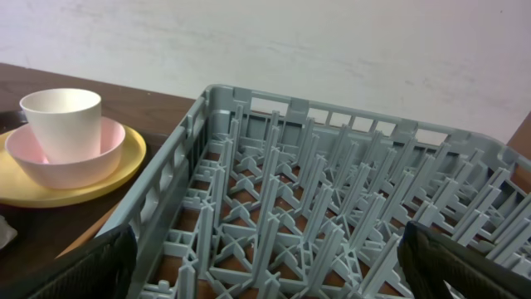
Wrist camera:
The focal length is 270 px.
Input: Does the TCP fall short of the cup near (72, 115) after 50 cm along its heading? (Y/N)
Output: N.
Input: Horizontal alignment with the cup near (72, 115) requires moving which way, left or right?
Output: Left.
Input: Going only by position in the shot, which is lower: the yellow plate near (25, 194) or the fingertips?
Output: The fingertips.
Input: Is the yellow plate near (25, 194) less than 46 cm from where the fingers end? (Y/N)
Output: Y.
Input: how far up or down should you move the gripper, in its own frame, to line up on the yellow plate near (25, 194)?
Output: Down: 9.8 cm.
